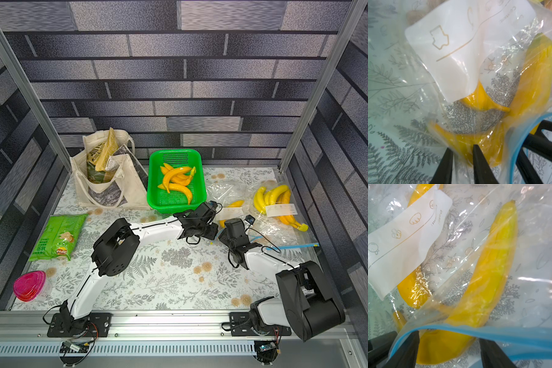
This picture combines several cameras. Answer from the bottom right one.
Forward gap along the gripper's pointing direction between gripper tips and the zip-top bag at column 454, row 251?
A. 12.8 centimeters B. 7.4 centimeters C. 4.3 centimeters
B
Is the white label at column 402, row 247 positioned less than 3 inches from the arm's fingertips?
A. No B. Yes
A
